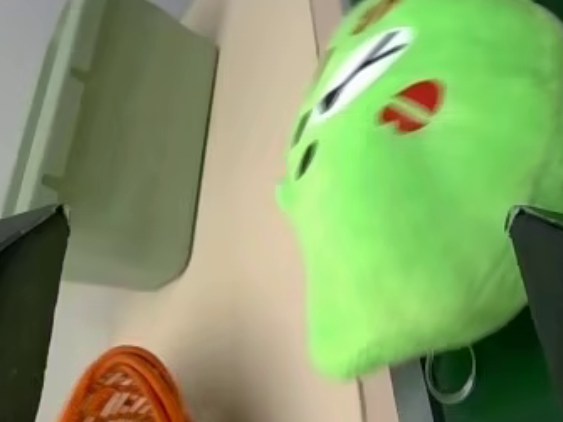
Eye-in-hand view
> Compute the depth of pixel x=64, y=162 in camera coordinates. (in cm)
46 centimetres.
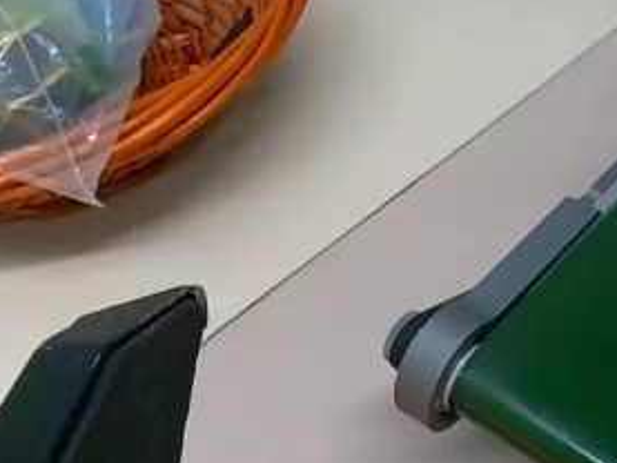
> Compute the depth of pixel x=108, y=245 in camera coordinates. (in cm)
41 centimetres.
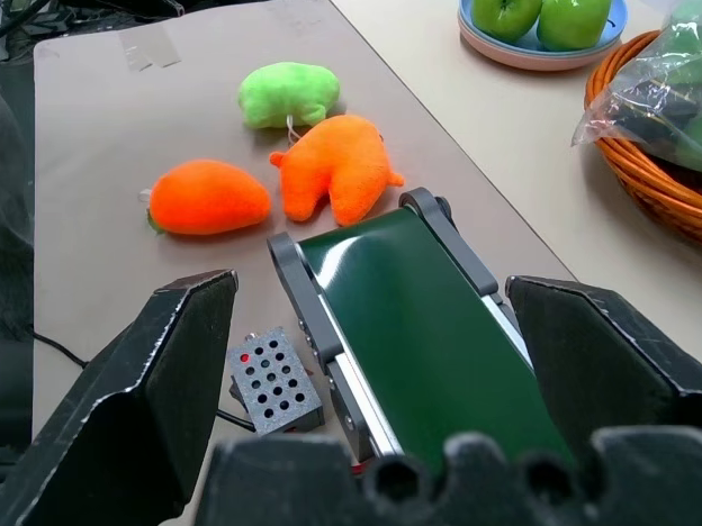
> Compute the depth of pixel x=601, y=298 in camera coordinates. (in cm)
7 centimetres.
